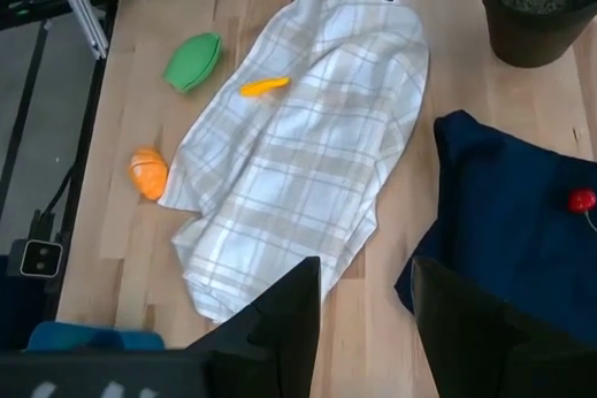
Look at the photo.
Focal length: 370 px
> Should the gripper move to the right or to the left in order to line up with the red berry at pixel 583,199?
right
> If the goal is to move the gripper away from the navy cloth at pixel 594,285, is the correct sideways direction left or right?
left
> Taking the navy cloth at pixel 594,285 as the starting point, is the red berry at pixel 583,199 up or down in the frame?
up
